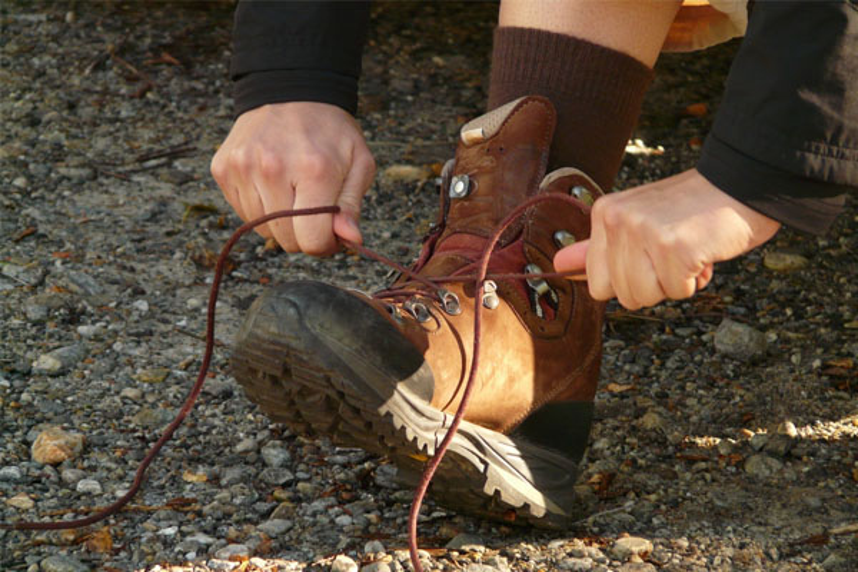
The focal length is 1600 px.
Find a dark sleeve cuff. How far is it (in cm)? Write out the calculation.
Location: (771, 188)
Opposite edges: (701, 158), (835, 216)
Size in pixels = √((835 − 701)² + (216 − 158)²) = 146 px
True size ≈ 8.6 cm
Depth = focal length × true size ÷ size in pixels = 1600 × 8.6 ÷ 146 = 94.2 cm
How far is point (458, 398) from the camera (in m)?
1.08
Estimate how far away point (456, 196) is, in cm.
117.1
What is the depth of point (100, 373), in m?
1.29
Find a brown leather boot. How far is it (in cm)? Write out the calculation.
Location: (431, 338)
Opposite edges: (375, 449), (572, 170)
Size in pixels = √((572 − 375)² + (449 − 170)²) = 342 px
True size ≈ 23.4 cm
Depth = focal length × true size ÷ size in pixels = 1600 × 23.4 ÷ 342 = 109.5 cm
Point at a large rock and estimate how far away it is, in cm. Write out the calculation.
Location: (56, 446)
Opposite edges: (30, 451), (83, 441)
Size in pixels = √((83 − 30)² + (451 − 441)²) = 54 px
True size ≈ 3.9 cm
Depth = focal length × true size ÷ size in pixels = 1600 × 3.9 ÷ 54 = 115.6 cm
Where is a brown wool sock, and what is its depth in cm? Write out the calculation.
Location: (574, 95)
Opposite edges: (499, 27), (627, 140)
Size in pixels = √((627 − 499)² + (140 − 27)²) = 171 px
True size ≈ 12.5 cm
Depth = focal length × true size ÷ size in pixels = 1600 × 12.5 ÷ 171 = 117.0 cm
